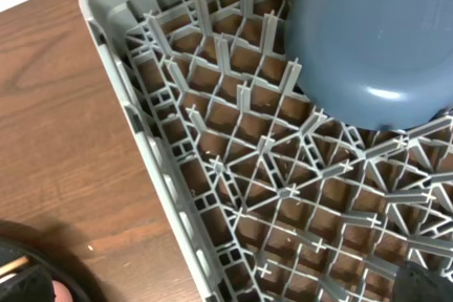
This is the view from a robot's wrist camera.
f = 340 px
If you covered the half of the photo that does show the light-blue cup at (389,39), which half would stay visible, left or right?
left
Does dragging the light-blue cup rightward take it away from the middle of the image?
yes
